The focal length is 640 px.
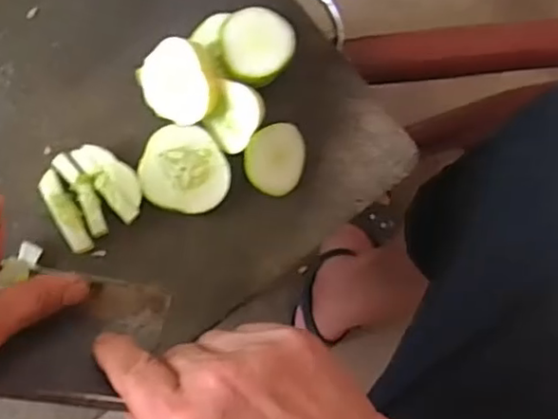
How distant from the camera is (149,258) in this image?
1.285 feet

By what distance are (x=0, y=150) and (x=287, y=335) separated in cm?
23.3

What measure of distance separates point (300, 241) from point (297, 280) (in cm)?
39.7

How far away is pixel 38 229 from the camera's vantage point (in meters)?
0.386

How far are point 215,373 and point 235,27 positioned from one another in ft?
0.728

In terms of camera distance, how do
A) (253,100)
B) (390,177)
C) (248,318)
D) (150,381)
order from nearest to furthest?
(150,381) < (253,100) < (390,177) < (248,318)

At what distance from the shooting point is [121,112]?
40.5 centimetres

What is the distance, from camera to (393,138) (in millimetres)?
428

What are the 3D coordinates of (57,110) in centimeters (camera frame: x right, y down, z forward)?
(-14.2, -6.3, 40.2)

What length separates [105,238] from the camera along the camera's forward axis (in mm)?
391

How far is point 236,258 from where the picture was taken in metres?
0.397

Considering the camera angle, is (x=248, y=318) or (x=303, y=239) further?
(x=248, y=318)

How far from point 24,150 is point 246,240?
0.151 meters

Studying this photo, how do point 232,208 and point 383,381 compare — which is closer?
point 232,208

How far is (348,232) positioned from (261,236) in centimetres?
39.4

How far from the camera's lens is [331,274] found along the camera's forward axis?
70.9 cm

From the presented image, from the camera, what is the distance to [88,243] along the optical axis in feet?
1.237

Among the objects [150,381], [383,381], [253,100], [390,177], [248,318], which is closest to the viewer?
[150,381]

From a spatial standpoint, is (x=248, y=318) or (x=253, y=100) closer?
(x=253, y=100)

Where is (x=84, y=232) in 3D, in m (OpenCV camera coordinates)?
(-0.116, 0.014, 0.377)

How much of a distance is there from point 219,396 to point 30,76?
257mm

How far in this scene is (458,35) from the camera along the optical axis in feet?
1.517

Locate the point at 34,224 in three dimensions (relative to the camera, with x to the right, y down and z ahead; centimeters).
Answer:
(-15.0, 0.9, 38.7)
